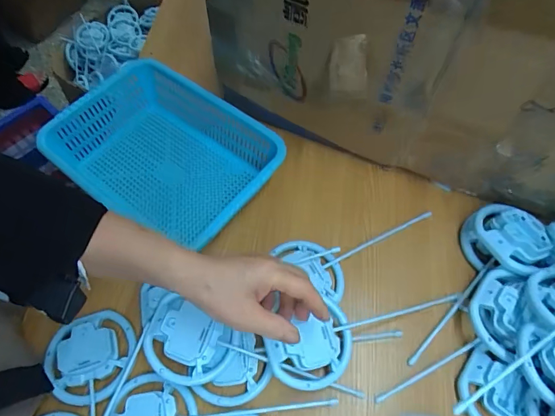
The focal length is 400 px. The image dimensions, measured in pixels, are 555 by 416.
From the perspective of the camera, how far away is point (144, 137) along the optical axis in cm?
62.4

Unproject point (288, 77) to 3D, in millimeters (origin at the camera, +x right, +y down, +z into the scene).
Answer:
(14, -171, 525)

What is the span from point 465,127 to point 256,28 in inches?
10.60

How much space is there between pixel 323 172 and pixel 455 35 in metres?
0.273

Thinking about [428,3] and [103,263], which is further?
[428,3]

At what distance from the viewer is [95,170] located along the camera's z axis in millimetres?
588

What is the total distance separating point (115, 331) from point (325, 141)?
39.4 cm

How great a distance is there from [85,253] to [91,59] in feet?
3.933

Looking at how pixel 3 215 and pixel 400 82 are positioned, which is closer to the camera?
pixel 3 215

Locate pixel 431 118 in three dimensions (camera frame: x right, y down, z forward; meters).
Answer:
(0.179, -0.105, 0.479)

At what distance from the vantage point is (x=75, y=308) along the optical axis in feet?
1.077

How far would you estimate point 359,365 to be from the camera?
0.482m

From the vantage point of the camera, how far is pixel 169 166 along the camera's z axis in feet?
1.993

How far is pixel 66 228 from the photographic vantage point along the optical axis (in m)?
0.328

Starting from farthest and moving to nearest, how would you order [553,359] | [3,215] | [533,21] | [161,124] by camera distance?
[161,124] > [553,359] > [533,21] > [3,215]

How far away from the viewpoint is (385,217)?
611mm

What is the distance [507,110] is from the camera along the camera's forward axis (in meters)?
0.428

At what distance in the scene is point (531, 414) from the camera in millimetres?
414

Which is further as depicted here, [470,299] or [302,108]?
[302,108]

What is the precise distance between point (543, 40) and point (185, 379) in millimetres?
465

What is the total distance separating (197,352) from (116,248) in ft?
0.503

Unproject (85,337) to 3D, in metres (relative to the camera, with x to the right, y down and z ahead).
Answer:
(-0.222, 0.150, 0.451)

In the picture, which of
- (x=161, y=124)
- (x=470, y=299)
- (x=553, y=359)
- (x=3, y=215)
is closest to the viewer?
(x=3, y=215)
